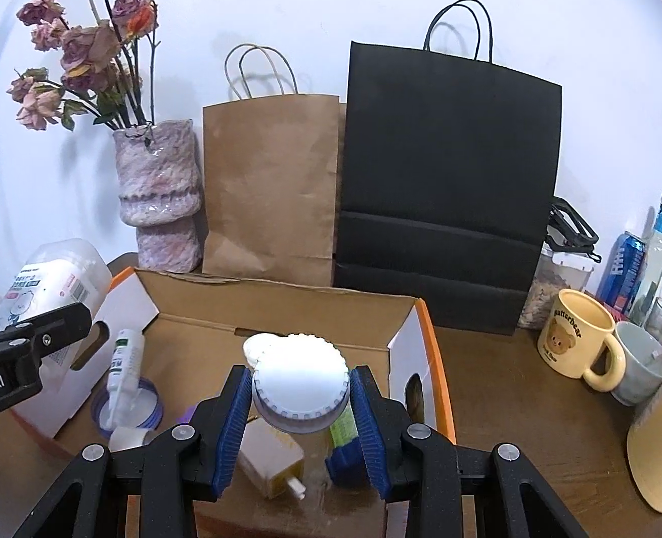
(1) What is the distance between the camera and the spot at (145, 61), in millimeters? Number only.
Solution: 371
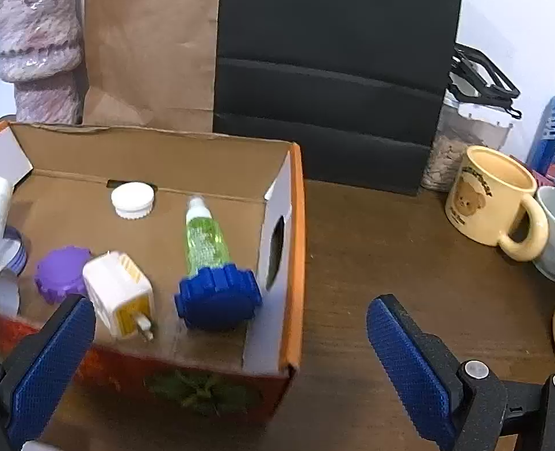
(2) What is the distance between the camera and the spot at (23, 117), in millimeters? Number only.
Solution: 389
